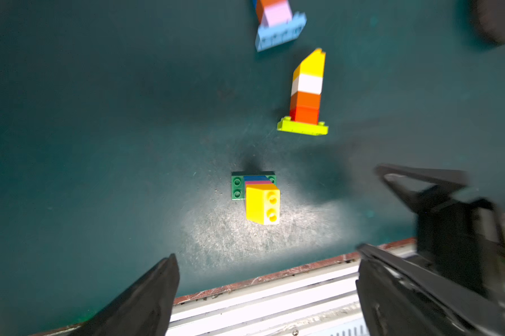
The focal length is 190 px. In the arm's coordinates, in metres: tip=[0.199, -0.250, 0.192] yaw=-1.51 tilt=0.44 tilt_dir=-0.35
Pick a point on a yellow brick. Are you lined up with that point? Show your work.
Yellow brick: at (262, 195)
Spot straight below the gripper: (249, 209)
Offset right in the image ~ 0.012 m
Offset up in the image ~ 0.016 m
Image right, in the arm's axes = (cos(yaw), sin(yaw)) = (cos(-1.51), sin(-1.51)) = (0.061, -0.998)
Image up, in the arm's axes = (-sin(yaw), cos(yaw)) = (0.998, 0.061)
Move = offset right * image right + offset up * image up = 0.012 * (0.061, -0.998) + 0.016 * (0.998, 0.061) = (0.017, -0.011) m
Target = tip + move = (0.199, -0.250) + (0.017, -0.011) = (0.216, -0.261) m
Distance to move = sqrt(0.017**2 + (-0.011)**2) = 0.02025 m
Lined up (within 0.02 m)? 0.02025 >= 0.02, so no
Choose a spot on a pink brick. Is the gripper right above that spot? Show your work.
Pink brick: at (277, 13)
Spot straight below the gripper: (249, 209)
Offset right in the image ~ 0.039 m
Offset up in the image ~ 0.214 m
Image right, in the arm's axes = (cos(yaw), sin(yaw)) = (cos(-1.51), sin(-1.51)) = (0.061, -0.998)
Image up, in the arm's axes = (-sin(yaw), cos(yaw)) = (0.998, 0.061)
Move = offset right * image right + offset up * image up = 0.039 * (0.061, -0.998) + 0.214 * (0.998, 0.061) = (0.216, -0.026) m
Target = tip + move = (0.199, -0.250) + (0.216, -0.026) = (0.415, -0.276) m
Distance to move = sqrt(0.216**2 + (-0.026)**2) = 0.218 m
Lined up (within 0.02 m)? 0.218 >= 0.02, so no
